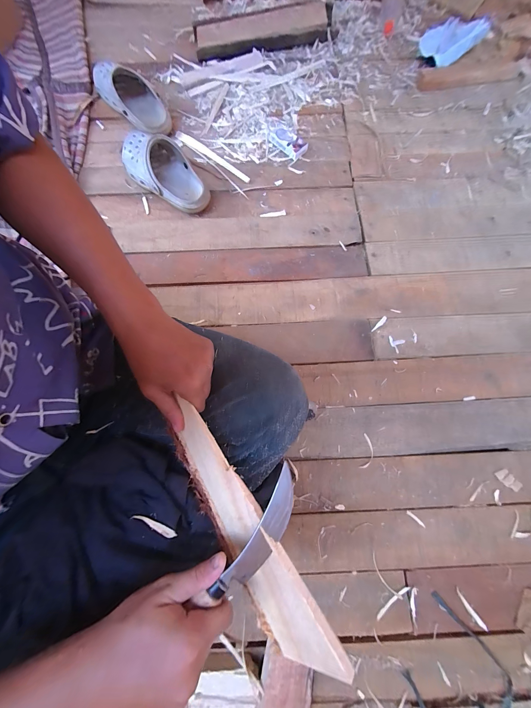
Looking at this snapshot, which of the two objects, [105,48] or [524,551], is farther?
[105,48]

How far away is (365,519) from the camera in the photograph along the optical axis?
452 mm

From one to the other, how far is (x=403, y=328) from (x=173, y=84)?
0.93m

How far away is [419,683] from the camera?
0.38m

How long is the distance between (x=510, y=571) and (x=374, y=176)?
866 millimetres

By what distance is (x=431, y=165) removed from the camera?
674mm

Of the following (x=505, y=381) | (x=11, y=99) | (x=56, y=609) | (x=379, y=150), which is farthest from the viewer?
(x=379, y=150)

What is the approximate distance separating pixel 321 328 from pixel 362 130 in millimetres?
603

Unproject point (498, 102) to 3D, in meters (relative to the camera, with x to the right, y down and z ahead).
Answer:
(0.646, -0.695, 0.709)

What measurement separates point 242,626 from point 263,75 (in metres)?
1.29

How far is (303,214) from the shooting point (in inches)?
25.18

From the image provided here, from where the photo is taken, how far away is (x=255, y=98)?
2.385 ft

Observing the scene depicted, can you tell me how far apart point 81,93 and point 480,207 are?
1114 millimetres

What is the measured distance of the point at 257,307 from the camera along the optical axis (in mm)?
571

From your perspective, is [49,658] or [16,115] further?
[16,115]

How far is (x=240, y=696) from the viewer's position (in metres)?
0.36

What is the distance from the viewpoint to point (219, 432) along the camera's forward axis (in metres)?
0.28

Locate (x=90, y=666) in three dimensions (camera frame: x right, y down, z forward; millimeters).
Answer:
(-127, 227, 186)

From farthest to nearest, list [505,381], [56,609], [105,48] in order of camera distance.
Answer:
1. [105,48]
2. [505,381]
3. [56,609]

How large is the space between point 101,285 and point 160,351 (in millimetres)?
84

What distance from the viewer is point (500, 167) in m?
0.66

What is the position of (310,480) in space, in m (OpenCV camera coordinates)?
(0.083, 0.231, 0.470)

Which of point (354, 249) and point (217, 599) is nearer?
point (217, 599)
